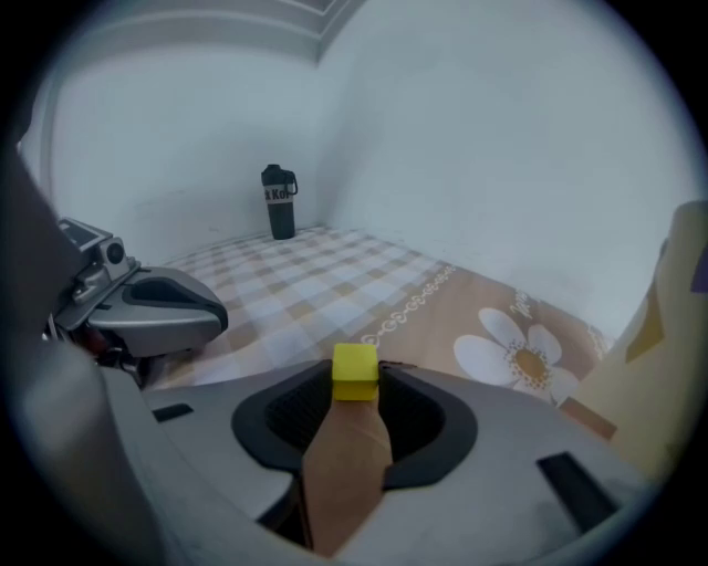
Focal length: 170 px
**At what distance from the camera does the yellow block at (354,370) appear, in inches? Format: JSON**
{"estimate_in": 4.5}

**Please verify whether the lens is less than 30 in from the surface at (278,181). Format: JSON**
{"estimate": true}

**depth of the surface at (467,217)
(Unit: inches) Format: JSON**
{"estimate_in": 11.6}

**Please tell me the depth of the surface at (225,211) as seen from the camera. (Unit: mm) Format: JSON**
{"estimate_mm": 446}

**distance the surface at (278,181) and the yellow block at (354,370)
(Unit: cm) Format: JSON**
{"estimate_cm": 48.0}

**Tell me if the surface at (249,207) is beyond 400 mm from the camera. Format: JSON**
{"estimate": true}

